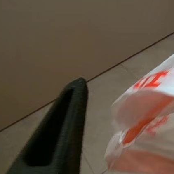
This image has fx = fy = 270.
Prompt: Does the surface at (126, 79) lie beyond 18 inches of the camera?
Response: Yep.

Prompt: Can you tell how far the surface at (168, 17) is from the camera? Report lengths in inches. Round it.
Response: 41 inches.

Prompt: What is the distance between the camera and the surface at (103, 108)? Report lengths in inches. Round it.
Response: 38 inches.

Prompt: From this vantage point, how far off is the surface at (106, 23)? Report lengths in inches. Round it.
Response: 39 inches.

